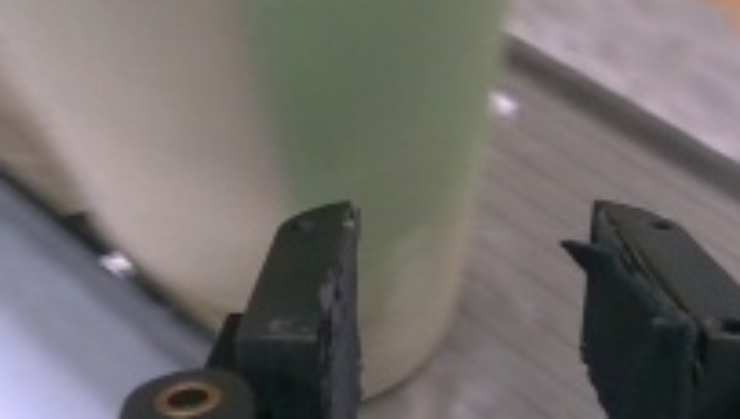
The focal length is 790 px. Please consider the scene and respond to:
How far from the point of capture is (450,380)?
0.672 ft

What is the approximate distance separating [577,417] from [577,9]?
0.119 m

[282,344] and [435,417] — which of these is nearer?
[282,344]

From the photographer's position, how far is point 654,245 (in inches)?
3.58

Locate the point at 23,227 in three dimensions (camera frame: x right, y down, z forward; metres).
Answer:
(-0.100, 0.005, 0.232)

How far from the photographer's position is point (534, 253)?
22.2cm

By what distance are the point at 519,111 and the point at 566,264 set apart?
0.054 metres

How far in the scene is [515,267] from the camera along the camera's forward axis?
220 millimetres

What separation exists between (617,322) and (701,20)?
0.145 meters

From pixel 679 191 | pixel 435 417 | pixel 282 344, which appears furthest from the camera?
pixel 679 191

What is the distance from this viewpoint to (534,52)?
256 mm

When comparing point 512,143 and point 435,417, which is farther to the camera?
point 512,143

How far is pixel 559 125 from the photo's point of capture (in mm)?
243

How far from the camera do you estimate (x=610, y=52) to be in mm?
240

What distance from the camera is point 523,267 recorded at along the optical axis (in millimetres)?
220

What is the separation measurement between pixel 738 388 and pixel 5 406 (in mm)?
189

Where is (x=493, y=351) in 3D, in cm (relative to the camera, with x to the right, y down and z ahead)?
(3.3, 3.8, 20.9)
